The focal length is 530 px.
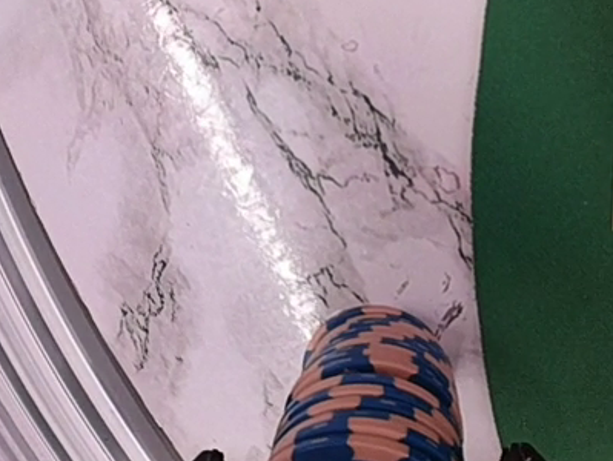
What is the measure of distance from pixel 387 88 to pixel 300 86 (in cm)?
2.2

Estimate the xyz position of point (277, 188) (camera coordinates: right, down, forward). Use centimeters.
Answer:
(-0.8, -1.1, 13.6)

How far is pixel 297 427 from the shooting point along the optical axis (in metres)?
0.092

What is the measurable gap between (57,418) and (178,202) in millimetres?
102

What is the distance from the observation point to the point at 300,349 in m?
0.145

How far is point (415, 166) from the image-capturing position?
12.7 centimetres

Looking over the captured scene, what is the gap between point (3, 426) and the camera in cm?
18.4

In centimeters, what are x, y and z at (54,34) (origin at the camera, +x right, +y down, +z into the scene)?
(-7.7, -5.8, 14.1)

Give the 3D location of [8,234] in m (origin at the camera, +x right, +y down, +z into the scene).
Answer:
(-0.101, 0.002, 0.161)

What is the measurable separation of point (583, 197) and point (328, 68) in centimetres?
7.1

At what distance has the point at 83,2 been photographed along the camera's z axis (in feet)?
0.449

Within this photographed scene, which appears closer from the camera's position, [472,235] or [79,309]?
[472,235]

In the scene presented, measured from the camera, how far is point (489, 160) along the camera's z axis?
0.121 meters

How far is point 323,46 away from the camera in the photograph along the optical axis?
0.412 ft

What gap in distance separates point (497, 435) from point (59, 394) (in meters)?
0.147

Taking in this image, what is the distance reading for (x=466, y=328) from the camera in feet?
0.437

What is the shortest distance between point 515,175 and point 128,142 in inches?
4.08

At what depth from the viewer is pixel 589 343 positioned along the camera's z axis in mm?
125

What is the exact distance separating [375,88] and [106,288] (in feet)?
0.323

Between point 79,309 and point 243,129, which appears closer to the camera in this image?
point 243,129

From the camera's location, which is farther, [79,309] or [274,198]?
[79,309]
